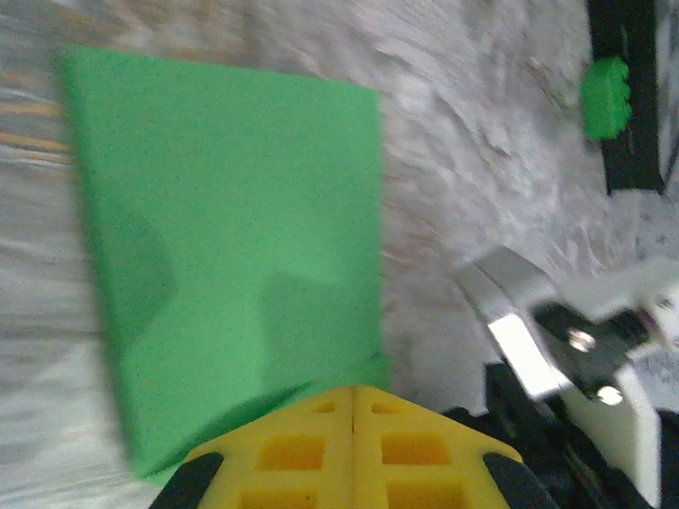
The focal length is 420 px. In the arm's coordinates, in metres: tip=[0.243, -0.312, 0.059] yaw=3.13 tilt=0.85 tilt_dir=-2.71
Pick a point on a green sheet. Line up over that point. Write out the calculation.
Green sheet: at (231, 179)
Going straight down, the gripper lands at: (244, 361)
Error right in the image ≈ -0.004 m
Error up in the image ≈ 0.053 m
Image right, in the arm's axes = (cos(yaw), sin(yaw)) = (cos(3.13), sin(3.13)) = (-1.000, 0.012)
Image up, in the arm's axes = (-sin(yaw), cos(yaw)) = (-0.012, -1.000)
Move = error right × image right + error up × image up = -0.004 × (-1.000, 0.012) + 0.053 × (-0.012, -1.000) = (0.003, -0.053) m
Goal = tip + move = (0.243, -0.312) + (0.003, -0.053) = (0.246, -0.365) m
Distance to move = √(0.003² + (-0.053)²) = 0.053 m
Lined up to begin with (within 0.02 m)? 0.053 ≥ 0.02, so no
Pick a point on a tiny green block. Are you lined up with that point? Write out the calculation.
Tiny green block: at (607, 90)
Going straight down, the gripper lands at: (244, 361)
Error right in the image ≈ 0.290 m
Error up in the image ≈ 0.128 m
Image right, in the arm's axes = (cos(yaw), sin(yaw)) = (cos(3.13), sin(3.13)) = (-1.000, 0.012)
Image up, in the arm's axes = (-sin(yaw), cos(yaw)) = (-0.012, -1.000)
Move = error right × image right + error up × image up = 0.290 × (-1.000, 0.012) + 0.128 × (-0.012, -1.000) = (-0.292, -0.125) m
Goal = tip + move = (0.243, -0.312) + (-0.292, -0.125) = (-0.049, -0.437) m
Distance to move = √((-0.292)² + (-0.125)²) = 0.318 m
Lined up (within 0.02 m)? 0.318 ≥ 0.02, so no
